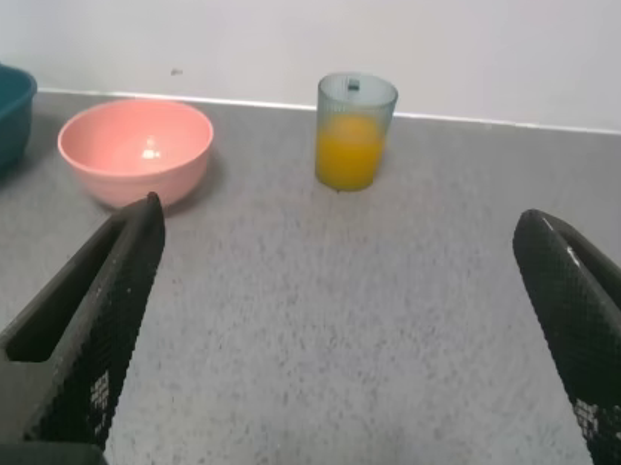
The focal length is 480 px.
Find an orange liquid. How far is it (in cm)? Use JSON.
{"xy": [349, 149], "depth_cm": 51.0}
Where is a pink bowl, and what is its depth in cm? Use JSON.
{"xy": [134, 141], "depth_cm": 53.7}
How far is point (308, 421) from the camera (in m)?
0.339
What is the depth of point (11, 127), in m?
0.492
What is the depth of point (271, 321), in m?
0.404
